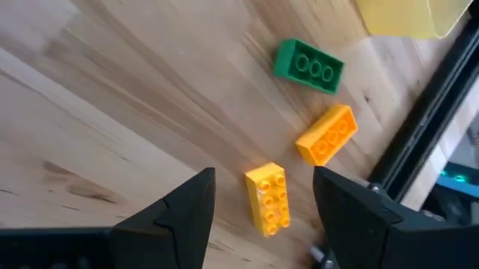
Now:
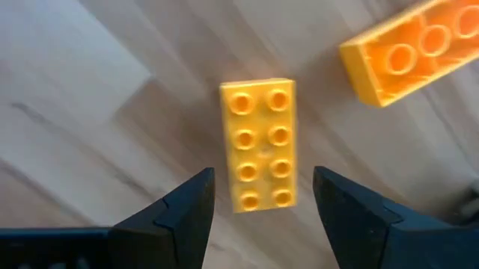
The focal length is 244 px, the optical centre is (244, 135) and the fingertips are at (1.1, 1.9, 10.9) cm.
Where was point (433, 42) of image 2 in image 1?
[332, 137]
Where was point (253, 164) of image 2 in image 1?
[273, 212]
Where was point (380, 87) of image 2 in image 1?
[316, 160]
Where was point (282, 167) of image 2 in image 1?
[284, 208]
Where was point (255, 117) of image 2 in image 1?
[271, 190]
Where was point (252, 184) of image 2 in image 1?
[272, 220]
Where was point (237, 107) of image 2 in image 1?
[264, 188]
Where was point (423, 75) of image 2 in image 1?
[331, 151]
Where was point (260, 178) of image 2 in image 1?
[275, 216]
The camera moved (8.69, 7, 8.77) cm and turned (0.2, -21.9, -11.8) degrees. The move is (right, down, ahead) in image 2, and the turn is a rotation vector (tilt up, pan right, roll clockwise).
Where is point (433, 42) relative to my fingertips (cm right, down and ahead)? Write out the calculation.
Match in image 1: (332, 137)
Lens distortion: small
With the camera's turn undone = (332, 137) rotated by (-0.2, 21.9, 11.8) degrees = (458, 172)
Parallax in y = 172 - 42 = 130 px
Pixels from centre = 172 - 135 = 37 px
Depth = (focal length * move down - pixels from centre * move ahead) / parallax = (244 * 7 - 37 * 8.77) / 130 = (1708 - 324.49) / 130 = 1383.51 / 130 = 10.6 cm
Right of the camera: about 8.3 cm
Down from the camera: about -4.2 cm
Offset = (right, down, depth) - fingertips = (8.3, -4.2, 10.6) - (1.1, 1.9, 10.9) = (7.2, -6.1, -0.3) cm
If I closed now, would that point be between the fingertips? no
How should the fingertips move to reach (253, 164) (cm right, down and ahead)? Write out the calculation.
Match in image 1: (273, 212)
Lens distortion: small
With the camera's turn undone = (273, 212) rotated by (-0.2, 21.9, 11.8) degrees = (357, 237)
Parallax in x = 357 - 253 = 104 px
Pixels from centre = 357 - 244 = 113 px
Depth = (focal length * move right - pixels from centre * move ahead) / parallax = (244 * 8.69 - 113 * 8.77) / 104 = (2120.36 - 991.01) / 104 = 1129.35 / 104 = 10.9 cm
Right of the camera = (x - centre x) * depth / focal length = (253 - 244) * 10.9 / 244 = 0.4 cm
Down from the camera = (y - centre y) * depth / focal length = (164 - 135) * 10.9 / 244 = 1.3 cm
Offset = (right, down, depth) - fingertips = (0.4, 1.3, 10.9) - (1.1, 1.9, 10.9) = (-0.7, -0.6, 0.0) cm
If I closed now, would that point be between the fingertips? yes
